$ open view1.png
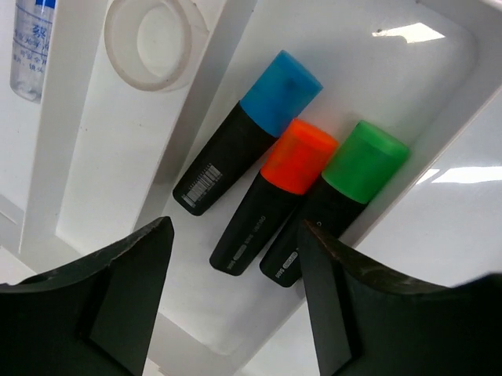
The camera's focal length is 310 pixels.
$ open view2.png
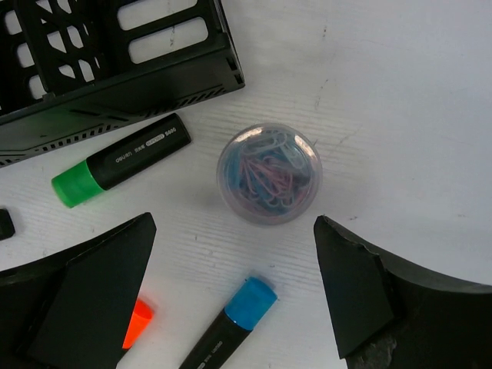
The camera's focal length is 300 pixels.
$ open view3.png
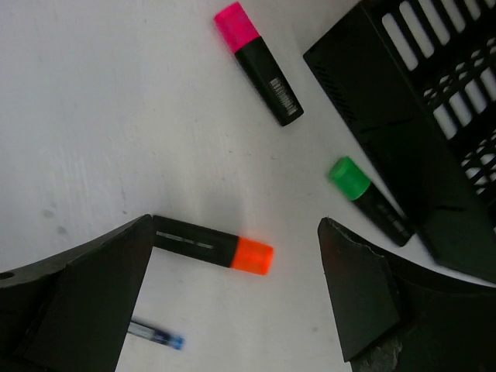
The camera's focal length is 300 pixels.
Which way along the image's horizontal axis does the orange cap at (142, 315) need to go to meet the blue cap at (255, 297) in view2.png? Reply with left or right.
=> right
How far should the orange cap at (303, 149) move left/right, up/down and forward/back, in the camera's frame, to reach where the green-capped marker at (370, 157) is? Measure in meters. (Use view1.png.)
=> right: 0.028 meters / down: 0.005 meters / back: 0.011 meters
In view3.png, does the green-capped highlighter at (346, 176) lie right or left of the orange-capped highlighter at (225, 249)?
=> right
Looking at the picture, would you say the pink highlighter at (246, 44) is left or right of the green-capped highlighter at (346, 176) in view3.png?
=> left
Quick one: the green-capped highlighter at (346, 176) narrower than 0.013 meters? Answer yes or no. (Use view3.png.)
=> no
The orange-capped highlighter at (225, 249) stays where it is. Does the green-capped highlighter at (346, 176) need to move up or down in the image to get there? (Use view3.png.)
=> down
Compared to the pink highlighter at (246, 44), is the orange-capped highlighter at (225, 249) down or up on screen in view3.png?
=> down
